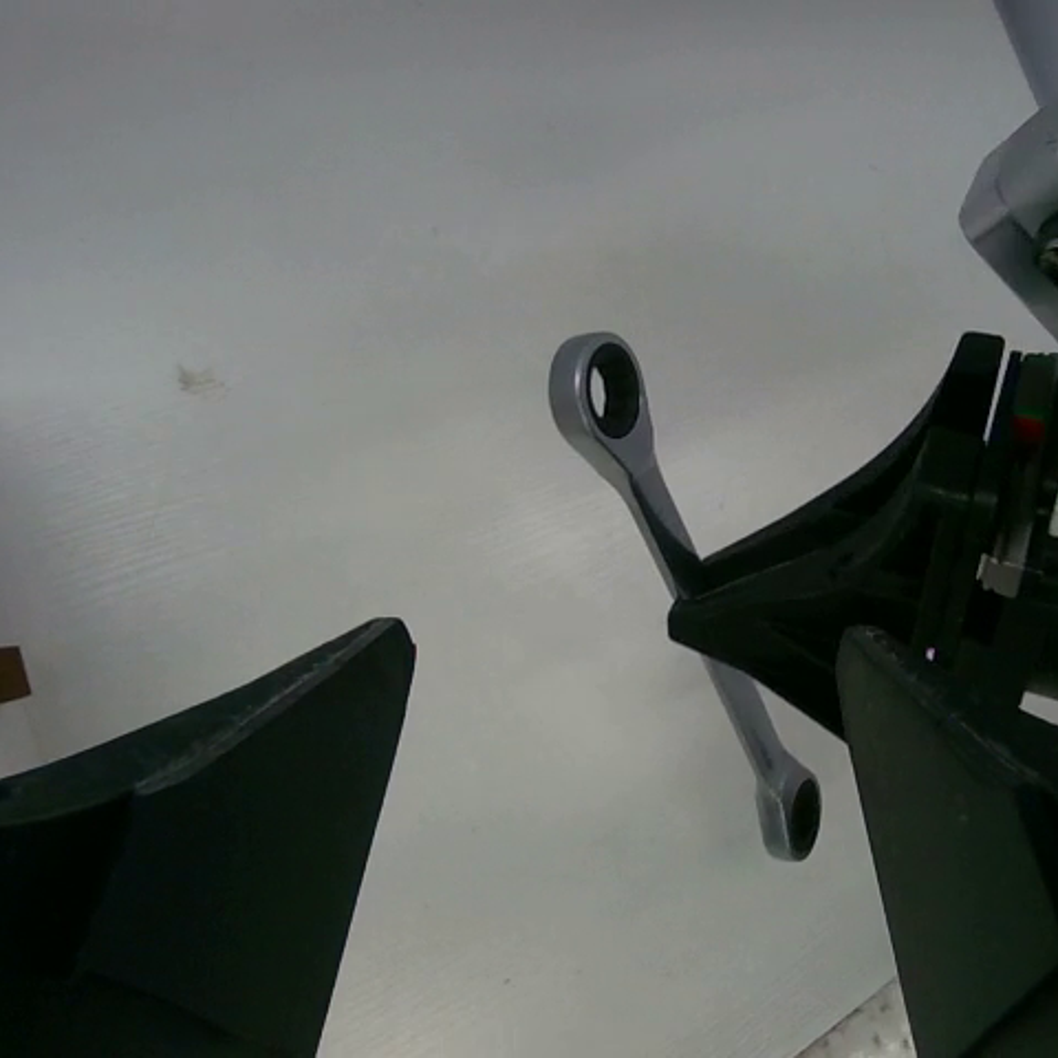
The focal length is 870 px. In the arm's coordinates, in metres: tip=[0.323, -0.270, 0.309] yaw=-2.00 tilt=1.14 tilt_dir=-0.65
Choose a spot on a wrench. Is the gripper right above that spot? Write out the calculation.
Wrench: pixel (609, 430)
Where the gripper would land: (387, 692)
Error right in the image ≈ 0.025 m
Error up in the image ≈ 0.064 m
Image right, in the arm's axes = (cos(yaw), sin(yaw)) = (cos(-2.00), sin(-2.00)) = (-0.416, -0.909)
Image up, in the arm's axes = (-sin(yaw), cos(yaw)) = (0.909, -0.416)
Move = error right * image right + error up * image up = 0.025 * (-0.416, -0.909) + 0.064 * (0.909, -0.416) = (0.048, -0.049) m
Target = tip + move = (0.323, -0.270) + (0.048, -0.049) = (0.371, -0.319) m
Distance to move = sqrt(0.048^2 + (-0.049)^2) = 0.069 m
Lined up (within 0.02 m)? 0.069 >= 0.02, so no
